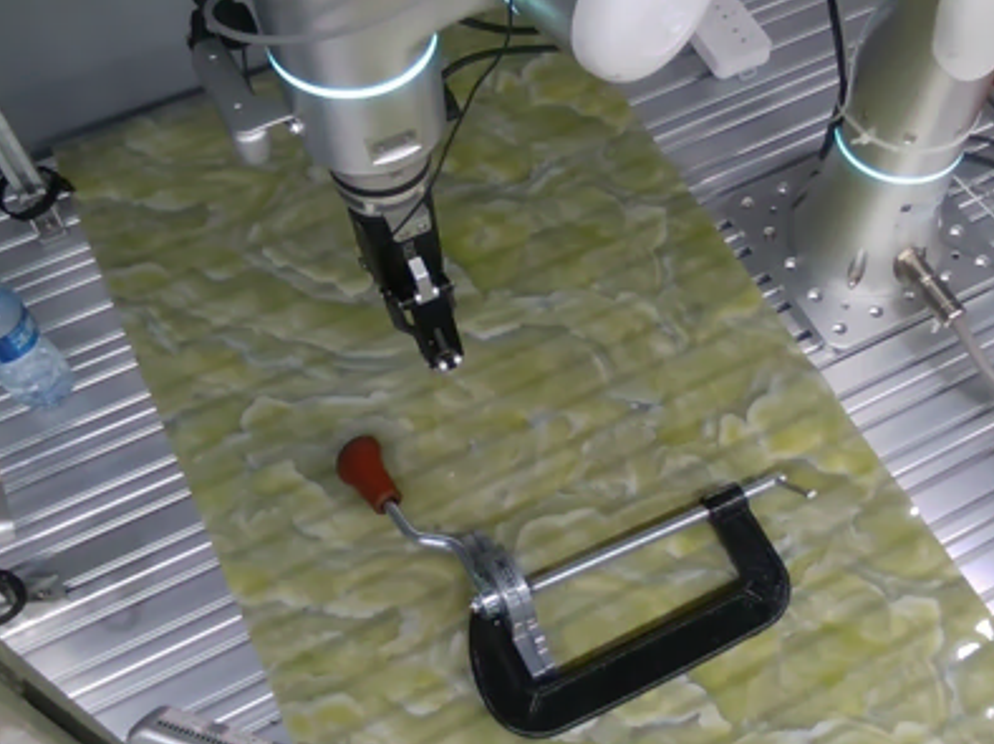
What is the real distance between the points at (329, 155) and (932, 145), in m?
0.562
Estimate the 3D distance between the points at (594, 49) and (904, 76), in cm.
44.7
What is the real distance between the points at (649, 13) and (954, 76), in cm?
44.2
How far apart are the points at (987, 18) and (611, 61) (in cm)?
41.2
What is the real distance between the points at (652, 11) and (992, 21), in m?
0.412
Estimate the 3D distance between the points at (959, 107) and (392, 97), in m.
0.535
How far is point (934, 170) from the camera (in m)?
1.069
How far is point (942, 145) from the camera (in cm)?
103.9
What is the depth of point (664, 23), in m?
0.632
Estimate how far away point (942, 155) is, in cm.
105.3
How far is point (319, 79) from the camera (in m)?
0.665
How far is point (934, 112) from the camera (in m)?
0.999
